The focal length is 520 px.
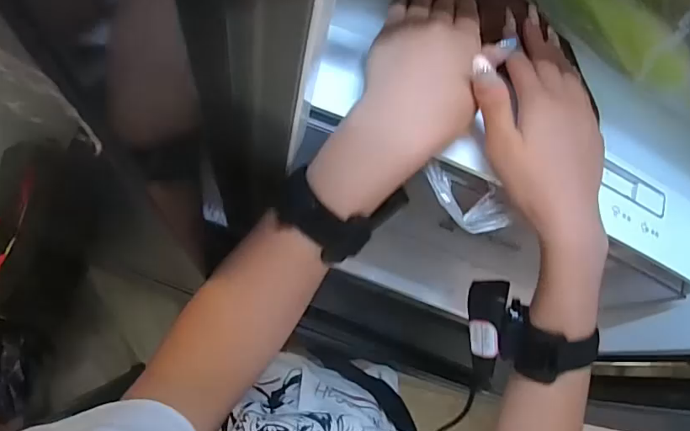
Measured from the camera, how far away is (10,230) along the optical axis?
82.5 centimetres

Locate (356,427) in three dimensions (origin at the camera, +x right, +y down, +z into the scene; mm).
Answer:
(9, 146, 340)

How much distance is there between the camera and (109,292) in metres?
1.17

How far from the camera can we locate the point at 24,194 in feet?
2.68

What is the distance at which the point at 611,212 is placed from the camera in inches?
14.01

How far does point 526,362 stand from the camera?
1.090 feet

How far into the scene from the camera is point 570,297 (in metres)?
0.31

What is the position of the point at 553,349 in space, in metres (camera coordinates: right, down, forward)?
(0.137, 0.084, 0.311)

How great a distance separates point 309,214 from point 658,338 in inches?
14.62

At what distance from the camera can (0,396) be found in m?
0.97

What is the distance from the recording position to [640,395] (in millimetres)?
377

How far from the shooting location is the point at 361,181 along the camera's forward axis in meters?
0.29

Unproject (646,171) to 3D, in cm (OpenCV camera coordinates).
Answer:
(24.5, -4.2, 37.2)
